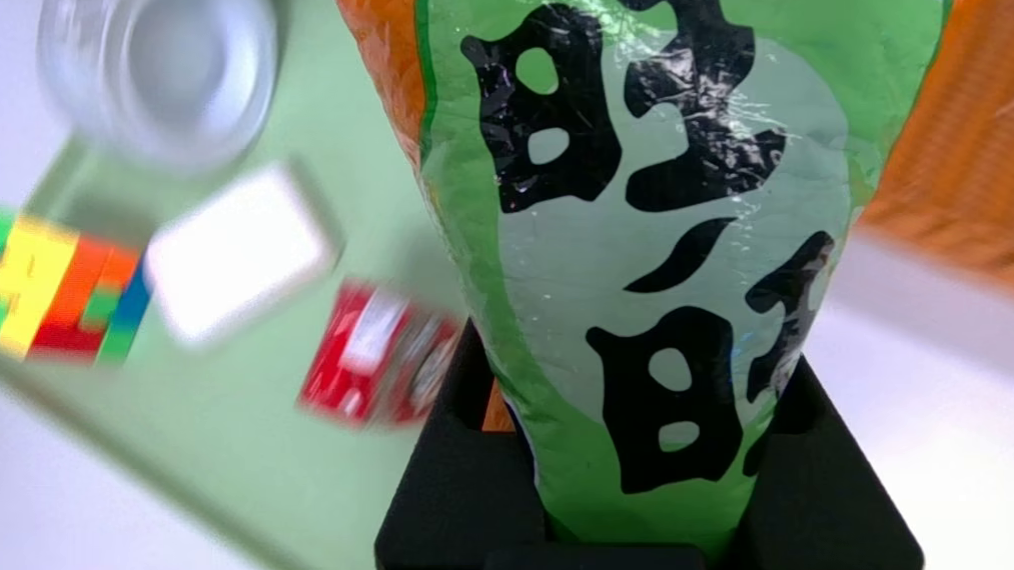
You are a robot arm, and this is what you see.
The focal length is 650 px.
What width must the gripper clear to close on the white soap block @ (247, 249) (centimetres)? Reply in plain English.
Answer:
A gripper closing on the white soap block @ (247, 249) needs an opening of about 8.5 cm.
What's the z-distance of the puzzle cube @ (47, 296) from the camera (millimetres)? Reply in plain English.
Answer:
From where the picture was taken, the puzzle cube @ (47, 296) is about 291 mm away.
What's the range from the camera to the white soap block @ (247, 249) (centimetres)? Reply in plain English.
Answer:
The camera sees the white soap block @ (247, 249) at a depth of 31.2 cm.
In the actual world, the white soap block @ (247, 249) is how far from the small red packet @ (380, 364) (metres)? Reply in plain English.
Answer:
The distance of the white soap block @ (247, 249) from the small red packet @ (380, 364) is about 0.125 m.
